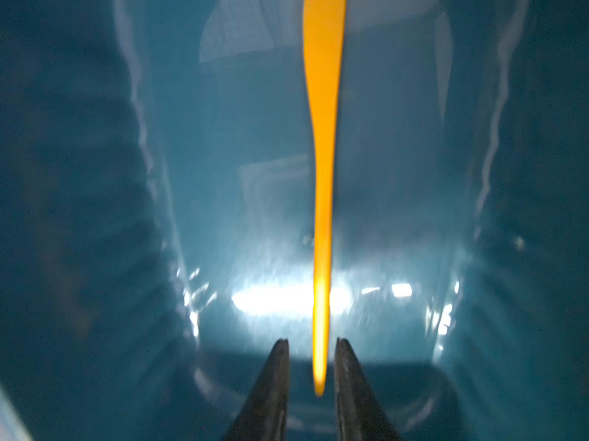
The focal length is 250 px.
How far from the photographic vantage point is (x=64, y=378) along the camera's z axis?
0.09m

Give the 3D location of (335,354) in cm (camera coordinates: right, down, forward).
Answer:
(1.5, 4.5, 8.9)

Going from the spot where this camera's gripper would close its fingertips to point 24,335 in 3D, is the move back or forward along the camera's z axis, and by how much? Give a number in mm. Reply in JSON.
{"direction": "back", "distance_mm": 17}

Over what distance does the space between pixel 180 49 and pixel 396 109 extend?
0.263 feet

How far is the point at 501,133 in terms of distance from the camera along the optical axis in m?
0.08

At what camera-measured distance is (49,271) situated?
82 millimetres

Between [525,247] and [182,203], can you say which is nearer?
[525,247]

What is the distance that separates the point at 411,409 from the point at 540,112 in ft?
0.47

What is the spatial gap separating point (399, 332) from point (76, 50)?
0.16 meters

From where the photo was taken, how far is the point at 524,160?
77 mm

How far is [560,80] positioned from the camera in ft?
0.21

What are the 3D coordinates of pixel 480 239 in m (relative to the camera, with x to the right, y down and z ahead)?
(0.075, 0.007, 0.095)

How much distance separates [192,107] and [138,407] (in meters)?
0.12

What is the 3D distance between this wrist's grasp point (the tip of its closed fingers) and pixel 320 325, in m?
0.03

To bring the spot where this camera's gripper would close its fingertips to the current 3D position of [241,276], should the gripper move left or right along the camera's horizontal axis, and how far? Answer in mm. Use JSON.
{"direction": "left", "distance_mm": 30}

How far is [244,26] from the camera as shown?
0.276 feet

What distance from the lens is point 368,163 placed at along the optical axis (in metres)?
0.10

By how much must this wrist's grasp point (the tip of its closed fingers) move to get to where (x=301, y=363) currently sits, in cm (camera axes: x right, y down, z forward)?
(-0.1, 2.4, 4.0)

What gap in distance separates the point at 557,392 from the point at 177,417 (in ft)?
0.51

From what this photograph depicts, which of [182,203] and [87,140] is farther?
[182,203]

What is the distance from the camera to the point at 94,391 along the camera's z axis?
0.325 feet

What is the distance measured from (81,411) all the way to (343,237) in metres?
0.11

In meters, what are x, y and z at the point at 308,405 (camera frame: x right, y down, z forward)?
(0.009, 0.100, 0.146)

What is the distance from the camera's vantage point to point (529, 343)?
3.01 inches

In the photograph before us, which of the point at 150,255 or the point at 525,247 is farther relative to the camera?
the point at 150,255
